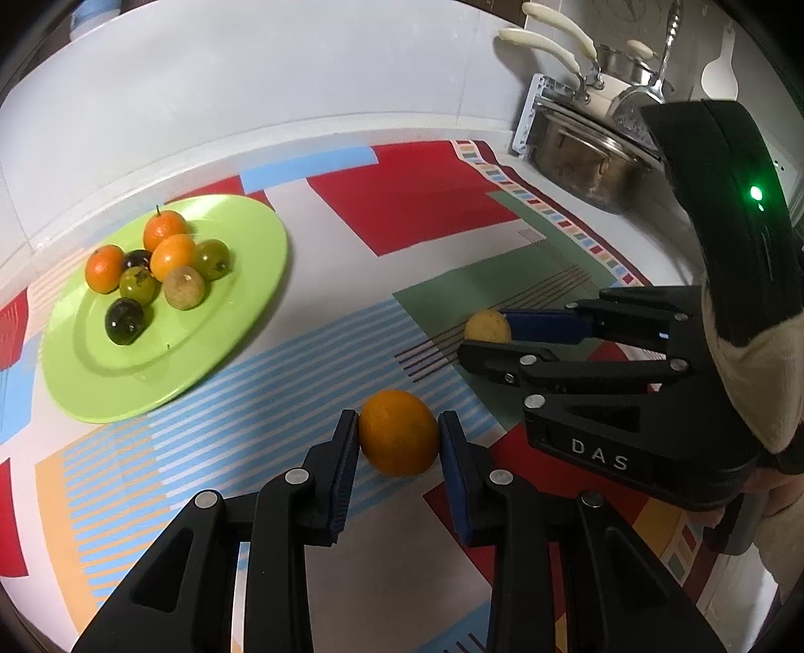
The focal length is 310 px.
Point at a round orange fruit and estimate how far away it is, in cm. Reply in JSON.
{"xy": [397, 431], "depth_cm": 10.5}
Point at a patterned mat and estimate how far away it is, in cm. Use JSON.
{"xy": [411, 201], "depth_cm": 27.3}
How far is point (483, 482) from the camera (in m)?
0.08
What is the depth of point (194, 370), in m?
0.13
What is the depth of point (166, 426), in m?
0.12
